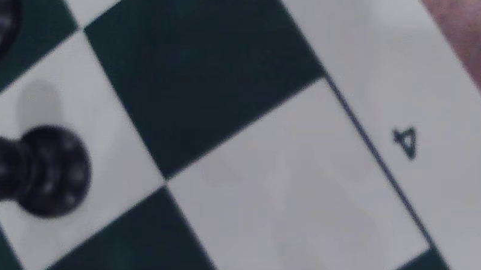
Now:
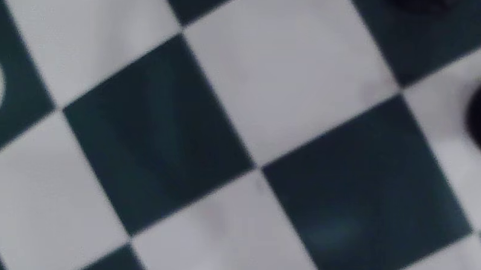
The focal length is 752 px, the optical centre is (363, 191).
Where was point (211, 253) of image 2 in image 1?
out of view
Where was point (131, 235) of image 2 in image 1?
out of view
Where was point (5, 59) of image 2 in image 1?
out of view
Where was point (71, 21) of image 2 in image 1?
out of view
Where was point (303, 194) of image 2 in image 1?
out of view
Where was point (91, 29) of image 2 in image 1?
out of view
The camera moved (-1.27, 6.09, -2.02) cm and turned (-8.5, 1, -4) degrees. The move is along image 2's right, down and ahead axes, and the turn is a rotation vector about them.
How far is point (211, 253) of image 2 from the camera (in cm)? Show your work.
Same point in image 1: out of view, so can't triangulate
Depth ≈ 16.8 cm
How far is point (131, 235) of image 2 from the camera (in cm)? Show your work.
Same point in image 1: out of view, so can't triangulate
Depth ≈ 16.8 cm
